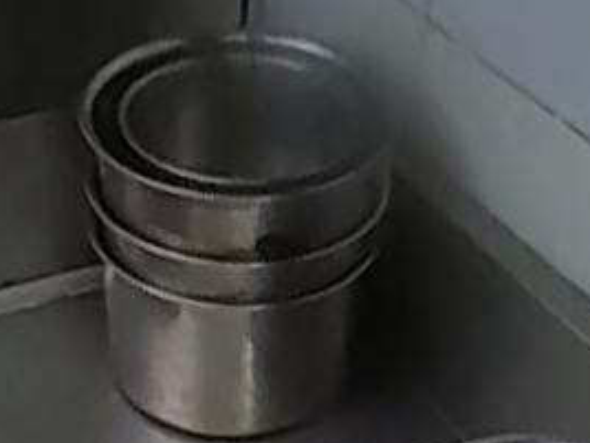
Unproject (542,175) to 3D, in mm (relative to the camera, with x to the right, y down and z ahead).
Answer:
(181, -34, 966)

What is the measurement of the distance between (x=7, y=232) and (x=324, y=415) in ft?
0.88

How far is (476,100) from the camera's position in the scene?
0.96m

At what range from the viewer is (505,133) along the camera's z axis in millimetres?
963

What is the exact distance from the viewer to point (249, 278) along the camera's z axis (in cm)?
83.7

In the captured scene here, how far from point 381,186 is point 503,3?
0.23 meters

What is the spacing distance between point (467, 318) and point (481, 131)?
0.14 meters

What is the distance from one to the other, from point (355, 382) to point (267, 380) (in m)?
0.06

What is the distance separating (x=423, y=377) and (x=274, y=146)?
0.624 ft

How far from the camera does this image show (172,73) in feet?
2.98

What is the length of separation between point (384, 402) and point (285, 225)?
0.17 meters

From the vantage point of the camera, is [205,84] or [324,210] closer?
[324,210]

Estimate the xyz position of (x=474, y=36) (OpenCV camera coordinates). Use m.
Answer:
(0.132, -0.136, 0.974)

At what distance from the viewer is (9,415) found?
106.3 cm

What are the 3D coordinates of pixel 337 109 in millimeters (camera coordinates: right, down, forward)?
(30, -77, 919)

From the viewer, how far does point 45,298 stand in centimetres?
102.7

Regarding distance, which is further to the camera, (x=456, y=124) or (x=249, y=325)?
(x=456, y=124)

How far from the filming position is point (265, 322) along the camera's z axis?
0.86 metres

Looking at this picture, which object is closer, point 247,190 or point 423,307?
point 247,190

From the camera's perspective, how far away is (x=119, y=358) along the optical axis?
3.051 ft

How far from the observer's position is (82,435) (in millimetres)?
951
